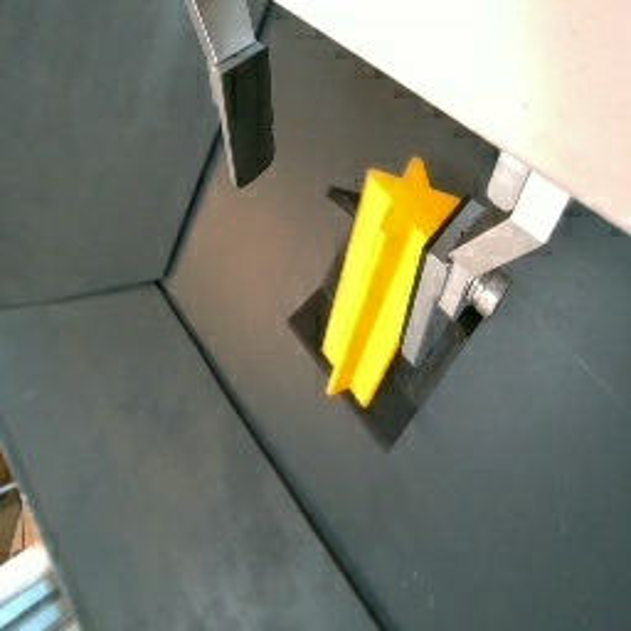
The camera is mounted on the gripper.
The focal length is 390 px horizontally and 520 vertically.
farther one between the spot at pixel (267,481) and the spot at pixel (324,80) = spot at pixel (267,481)
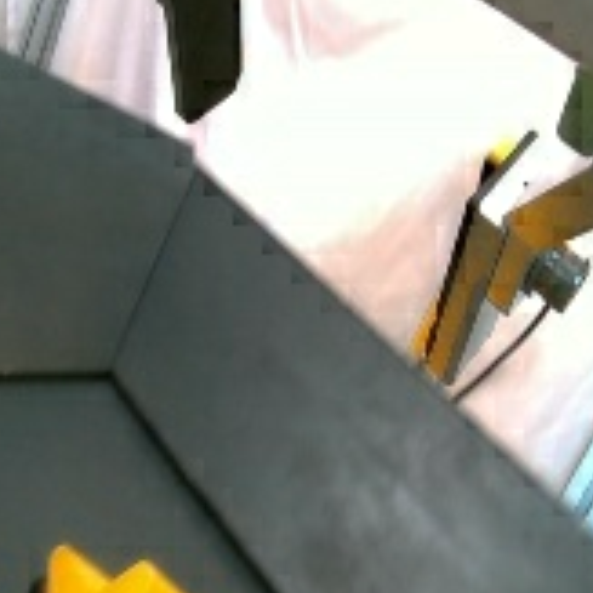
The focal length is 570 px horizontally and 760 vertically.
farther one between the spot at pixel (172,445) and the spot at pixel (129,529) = spot at pixel (172,445)
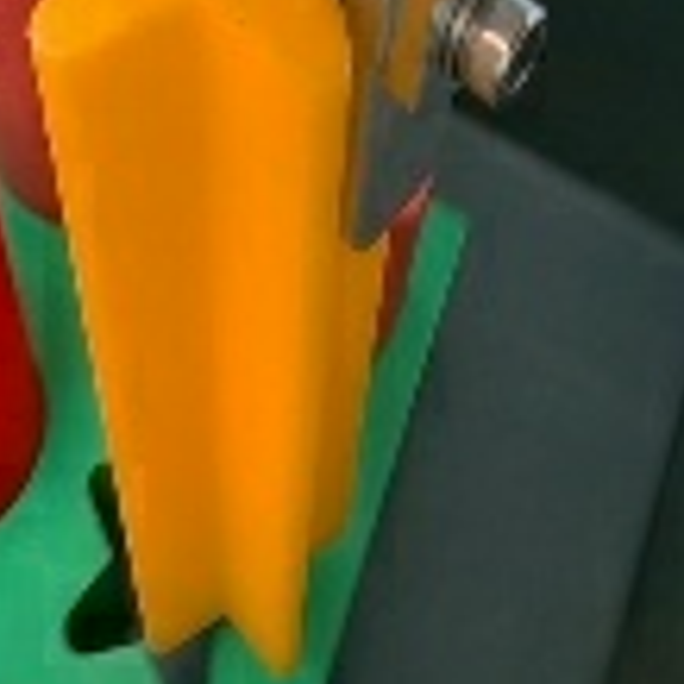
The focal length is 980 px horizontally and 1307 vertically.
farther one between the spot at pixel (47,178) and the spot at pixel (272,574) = spot at pixel (47,178)
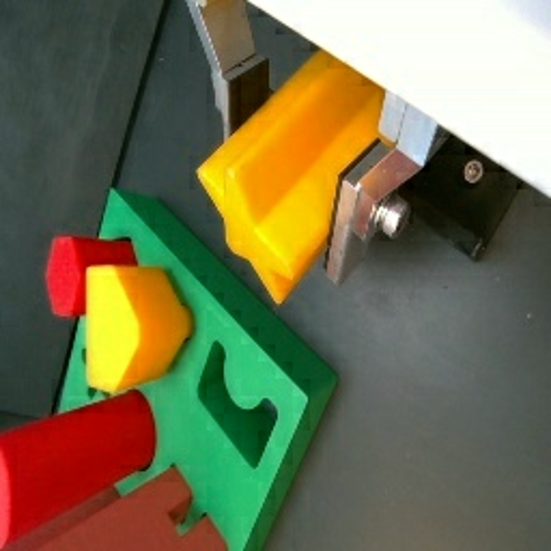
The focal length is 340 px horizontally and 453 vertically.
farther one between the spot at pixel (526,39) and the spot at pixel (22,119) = spot at pixel (22,119)
